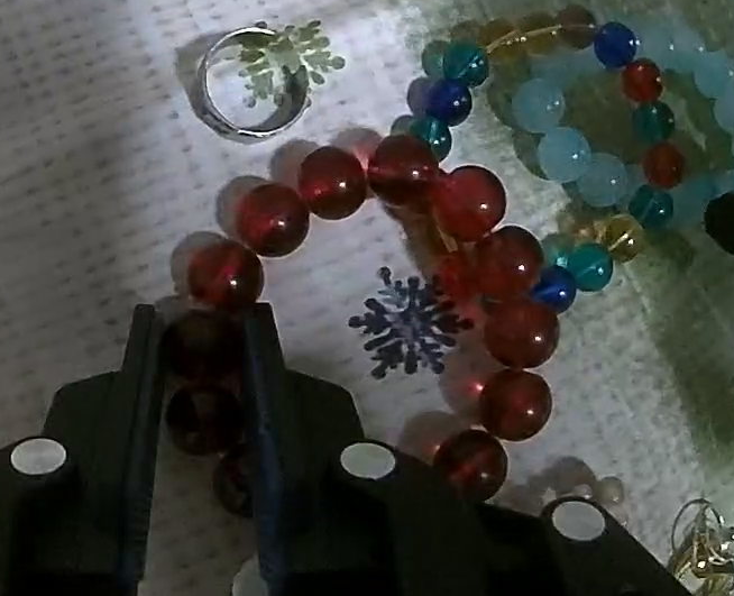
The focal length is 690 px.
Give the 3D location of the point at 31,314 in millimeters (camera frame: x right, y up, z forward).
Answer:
(-58, -4, 112)

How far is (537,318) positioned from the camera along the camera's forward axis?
0.127 m

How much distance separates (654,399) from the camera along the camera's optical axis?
13.9 cm

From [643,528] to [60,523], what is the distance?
0.380ft

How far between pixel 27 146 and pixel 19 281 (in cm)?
2.6

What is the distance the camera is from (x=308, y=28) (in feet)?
0.438

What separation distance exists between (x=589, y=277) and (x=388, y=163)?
0.047 m

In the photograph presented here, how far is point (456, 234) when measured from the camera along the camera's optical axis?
12.9 centimetres

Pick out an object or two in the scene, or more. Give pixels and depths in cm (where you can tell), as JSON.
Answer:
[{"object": "gold earring", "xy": [710, 544], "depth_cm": 13.9}, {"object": "pale blue bracelet", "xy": [580, 140]}, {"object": "red bead bracelet", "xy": [412, 196]}, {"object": "silver ring", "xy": [251, 85]}]

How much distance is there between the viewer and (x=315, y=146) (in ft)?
0.426

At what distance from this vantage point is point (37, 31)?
11.9cm

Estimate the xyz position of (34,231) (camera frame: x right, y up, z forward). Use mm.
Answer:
(-60, 11, 114)

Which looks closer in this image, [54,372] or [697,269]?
[54,372]

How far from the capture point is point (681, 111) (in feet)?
0.504

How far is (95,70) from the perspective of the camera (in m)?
0.121

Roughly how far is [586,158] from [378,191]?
46 millimetres

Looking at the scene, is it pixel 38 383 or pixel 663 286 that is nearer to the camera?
pixel 38 383

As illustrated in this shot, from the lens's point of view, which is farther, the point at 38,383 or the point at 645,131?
the point at 645,131
